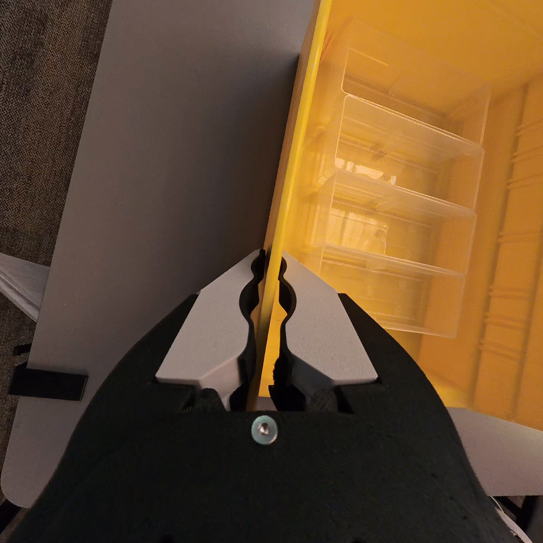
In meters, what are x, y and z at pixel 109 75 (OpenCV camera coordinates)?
(-0.120, -0.146, 0.169)

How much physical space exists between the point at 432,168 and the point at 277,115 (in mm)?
163

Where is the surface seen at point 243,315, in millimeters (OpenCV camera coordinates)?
(-11, 16, 86)

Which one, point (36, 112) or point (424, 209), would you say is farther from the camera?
point (36, 112)

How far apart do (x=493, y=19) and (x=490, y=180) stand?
0.113 metres

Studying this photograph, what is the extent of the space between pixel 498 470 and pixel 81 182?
523mm

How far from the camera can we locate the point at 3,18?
0.721 meters

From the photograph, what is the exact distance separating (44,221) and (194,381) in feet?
3.371

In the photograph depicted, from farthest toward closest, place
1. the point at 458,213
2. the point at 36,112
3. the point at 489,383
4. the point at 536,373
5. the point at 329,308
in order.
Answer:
the point at 36,112, the point at 458,213, the point at 489,383, the point at 536,373, the point at 329,308

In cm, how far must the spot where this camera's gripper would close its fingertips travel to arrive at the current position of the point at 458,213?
18.2

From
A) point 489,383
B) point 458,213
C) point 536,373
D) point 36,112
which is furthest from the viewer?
point 36,112

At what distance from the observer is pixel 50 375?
16.4cm

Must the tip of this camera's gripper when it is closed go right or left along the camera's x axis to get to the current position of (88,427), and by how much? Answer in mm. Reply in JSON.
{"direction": "left", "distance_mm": 43}

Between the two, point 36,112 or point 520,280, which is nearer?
point 520,280

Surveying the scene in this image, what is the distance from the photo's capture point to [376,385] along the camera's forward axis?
0.062m

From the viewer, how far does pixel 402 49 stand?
0.603ft

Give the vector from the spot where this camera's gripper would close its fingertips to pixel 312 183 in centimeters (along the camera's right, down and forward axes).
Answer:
(3.6, -6.3, 4.8)

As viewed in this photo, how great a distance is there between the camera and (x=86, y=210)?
0.168 meters

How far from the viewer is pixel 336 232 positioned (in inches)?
8.11

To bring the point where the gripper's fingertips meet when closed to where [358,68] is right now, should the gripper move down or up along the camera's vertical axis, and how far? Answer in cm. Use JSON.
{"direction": "up", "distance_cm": 16.5}

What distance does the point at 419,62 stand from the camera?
0.626 feet

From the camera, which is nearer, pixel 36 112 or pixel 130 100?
pixel 130 100

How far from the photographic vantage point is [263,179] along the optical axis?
0.198m

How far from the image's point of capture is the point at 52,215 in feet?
2.500

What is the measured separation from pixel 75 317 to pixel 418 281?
30.0 cm

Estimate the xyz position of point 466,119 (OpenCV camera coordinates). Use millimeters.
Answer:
(186, -145, 218)

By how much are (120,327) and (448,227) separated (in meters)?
0.303
